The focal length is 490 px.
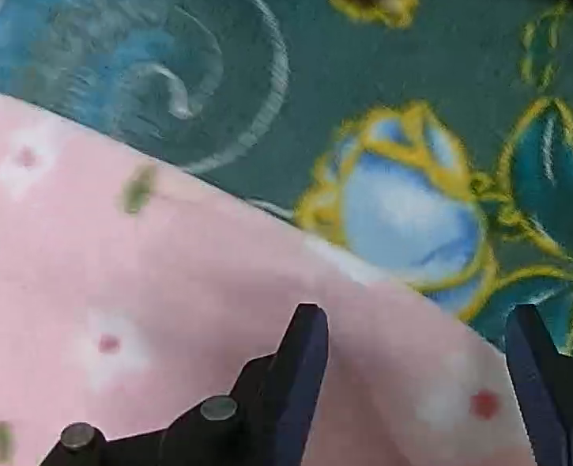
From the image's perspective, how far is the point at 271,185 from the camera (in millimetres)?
189

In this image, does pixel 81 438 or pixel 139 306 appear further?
pixel 139 306

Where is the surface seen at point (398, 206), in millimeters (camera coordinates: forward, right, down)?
(176, 41, -10)

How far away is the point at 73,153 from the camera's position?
21.7cm

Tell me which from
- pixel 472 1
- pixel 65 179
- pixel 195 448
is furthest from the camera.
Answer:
pixel 65 179

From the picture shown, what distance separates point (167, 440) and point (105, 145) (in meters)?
0.165

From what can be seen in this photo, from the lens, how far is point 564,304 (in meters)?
0.154

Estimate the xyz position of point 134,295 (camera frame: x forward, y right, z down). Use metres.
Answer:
(0.194, -0.064, 0.026)

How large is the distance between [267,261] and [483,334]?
0.274 feet

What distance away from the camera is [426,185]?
0.572ft

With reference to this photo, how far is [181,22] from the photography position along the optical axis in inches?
8.39

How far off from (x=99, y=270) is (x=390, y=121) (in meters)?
0.136

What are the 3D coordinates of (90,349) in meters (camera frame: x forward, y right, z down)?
(0.185, -0.083, 0.047)

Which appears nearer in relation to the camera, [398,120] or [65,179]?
[398,120]

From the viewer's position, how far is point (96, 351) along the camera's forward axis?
185mm

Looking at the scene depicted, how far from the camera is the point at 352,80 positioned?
7.41 inches

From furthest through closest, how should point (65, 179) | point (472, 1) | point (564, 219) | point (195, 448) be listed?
point (65, 179), point (472, 1), point (564, 219), point (195, 448)

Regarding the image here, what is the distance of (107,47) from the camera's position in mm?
222

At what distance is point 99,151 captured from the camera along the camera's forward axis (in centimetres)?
21.2

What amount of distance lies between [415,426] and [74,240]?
0.161m

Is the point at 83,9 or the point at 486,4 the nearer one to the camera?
the point at 486,4

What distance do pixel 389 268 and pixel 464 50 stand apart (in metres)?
0.094
